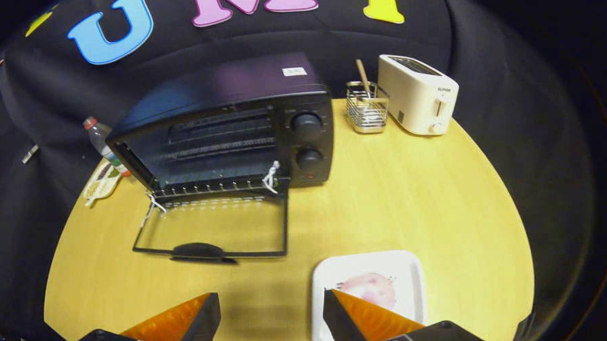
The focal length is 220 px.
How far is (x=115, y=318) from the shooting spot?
0.185 metres

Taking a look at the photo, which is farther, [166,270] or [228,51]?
[228,51]

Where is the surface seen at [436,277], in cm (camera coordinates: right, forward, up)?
(21.3, 24.8, -17.2)

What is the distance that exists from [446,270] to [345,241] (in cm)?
18.6

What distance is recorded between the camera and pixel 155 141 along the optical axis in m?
0.352

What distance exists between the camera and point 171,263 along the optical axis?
0.955ft

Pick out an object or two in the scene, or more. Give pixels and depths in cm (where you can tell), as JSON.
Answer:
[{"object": "wire basket", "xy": [367, 108]}, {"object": "white square plate", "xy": [408, 266], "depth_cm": 26.8}, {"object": "plastic bottle", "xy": [102, 140], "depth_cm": 33.3}, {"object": "yellow table", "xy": [428, 188], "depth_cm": 38.1}, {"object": "black toaster oven", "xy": [238, 123]}, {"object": "white pop-up toaster", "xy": [420, 93], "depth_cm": 40.6}]

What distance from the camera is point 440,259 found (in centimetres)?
27.0

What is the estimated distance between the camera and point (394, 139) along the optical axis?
0.501m

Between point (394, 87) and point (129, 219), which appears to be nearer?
point (129, 219)

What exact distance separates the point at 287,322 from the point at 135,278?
29.3 centimetres

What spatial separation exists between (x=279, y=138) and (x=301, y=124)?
0.042 meters

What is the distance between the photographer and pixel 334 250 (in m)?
0.304

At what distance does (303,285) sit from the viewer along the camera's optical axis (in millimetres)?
263

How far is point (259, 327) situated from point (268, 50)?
0.777 meters

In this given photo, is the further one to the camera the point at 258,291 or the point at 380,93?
the point at 380,93

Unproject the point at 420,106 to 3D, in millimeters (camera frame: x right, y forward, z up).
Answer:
(274, 433, 176)

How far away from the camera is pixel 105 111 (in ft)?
1.812
